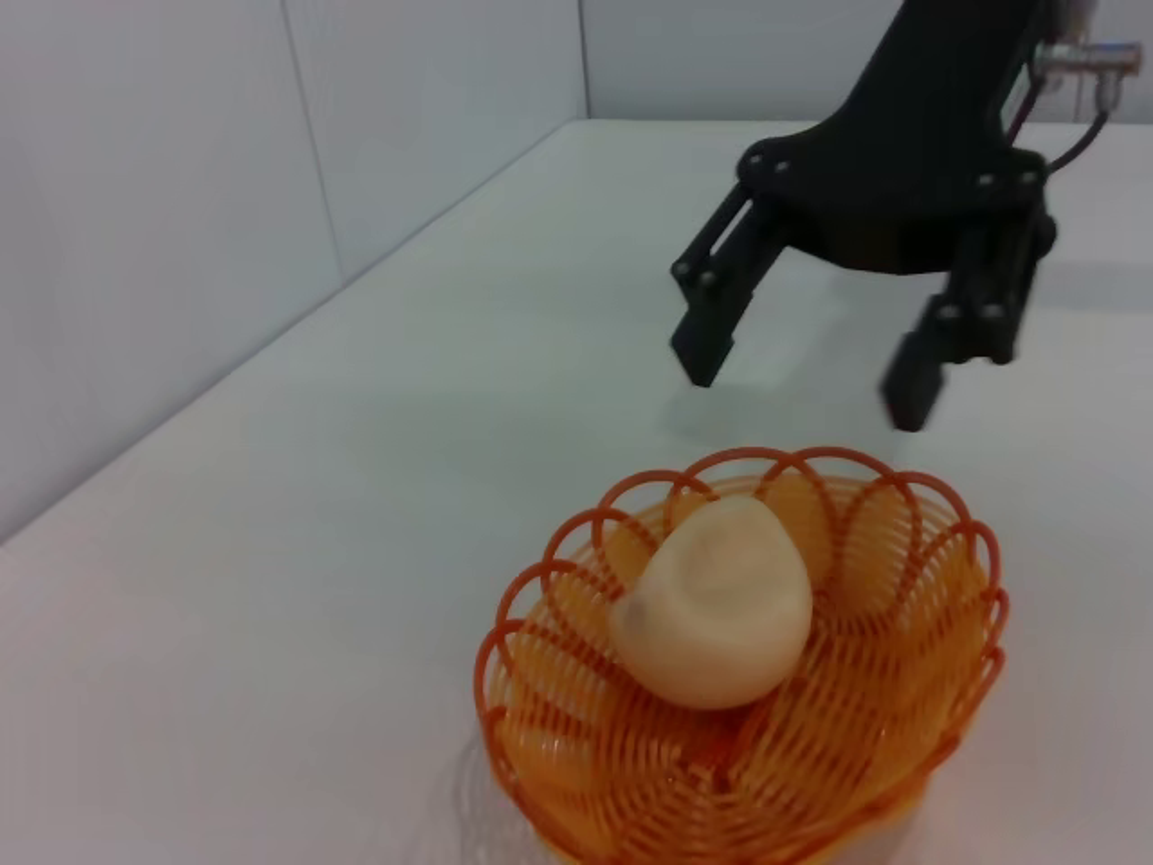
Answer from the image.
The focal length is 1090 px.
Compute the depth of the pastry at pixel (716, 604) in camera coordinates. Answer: around 287 mm
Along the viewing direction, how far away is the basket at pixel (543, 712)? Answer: around 290 mm
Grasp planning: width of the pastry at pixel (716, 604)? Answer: around 59 mm
